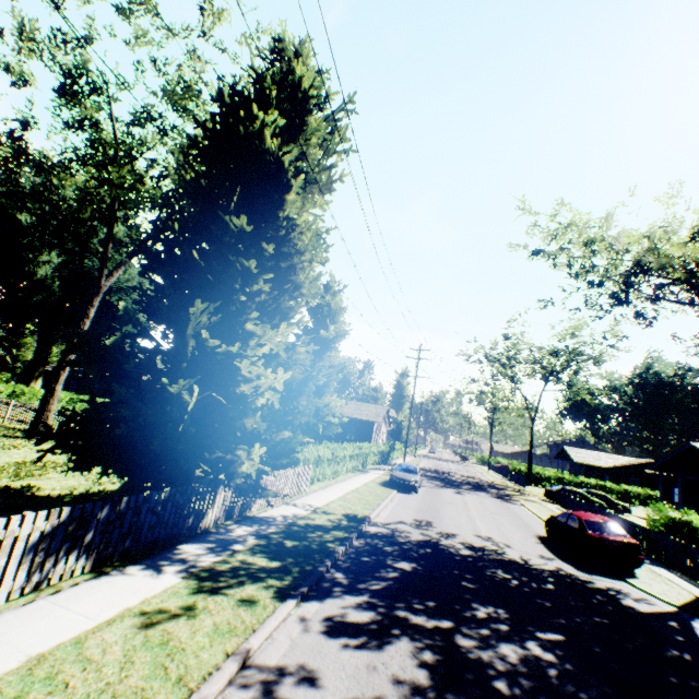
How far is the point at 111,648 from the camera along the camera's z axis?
180 inches

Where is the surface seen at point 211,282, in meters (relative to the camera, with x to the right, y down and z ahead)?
(-3.52, -1.71, 8.91)

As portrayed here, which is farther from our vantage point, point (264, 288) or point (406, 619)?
point (264, 288)

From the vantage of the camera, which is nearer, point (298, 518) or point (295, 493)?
point (298, 518)

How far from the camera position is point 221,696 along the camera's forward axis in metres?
4.29

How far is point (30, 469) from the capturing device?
40.2 ft

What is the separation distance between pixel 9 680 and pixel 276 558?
16.8 ft

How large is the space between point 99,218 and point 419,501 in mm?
22647

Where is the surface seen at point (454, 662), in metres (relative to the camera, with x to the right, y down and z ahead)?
(1.74, 5.17, 5.77)

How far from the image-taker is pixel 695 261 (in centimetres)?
1939

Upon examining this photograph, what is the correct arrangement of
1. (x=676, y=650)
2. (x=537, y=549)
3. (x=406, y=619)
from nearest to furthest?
(x=406, y=619)
(x=676, y=650)
(x=537, y=549)

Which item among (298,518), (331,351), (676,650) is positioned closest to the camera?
(676,650)

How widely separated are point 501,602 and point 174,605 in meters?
7.35

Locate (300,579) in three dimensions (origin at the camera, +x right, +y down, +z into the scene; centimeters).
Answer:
(-104, 493, 750)

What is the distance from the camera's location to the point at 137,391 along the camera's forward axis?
9227 mm

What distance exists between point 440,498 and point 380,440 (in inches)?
923

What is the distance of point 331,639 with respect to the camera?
5.80m

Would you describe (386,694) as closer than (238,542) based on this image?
Yes

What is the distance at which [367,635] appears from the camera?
611 cm

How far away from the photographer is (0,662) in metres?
4.05

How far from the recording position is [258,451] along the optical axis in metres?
8.12

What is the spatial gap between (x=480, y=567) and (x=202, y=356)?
33.5ft

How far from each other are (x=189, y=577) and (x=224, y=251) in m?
7.17
